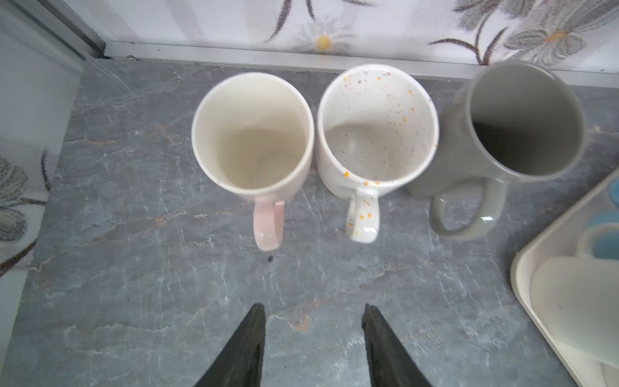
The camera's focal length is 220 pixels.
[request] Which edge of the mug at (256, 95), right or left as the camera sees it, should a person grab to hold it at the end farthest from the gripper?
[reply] left
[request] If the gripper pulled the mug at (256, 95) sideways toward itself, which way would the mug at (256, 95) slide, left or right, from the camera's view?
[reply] right
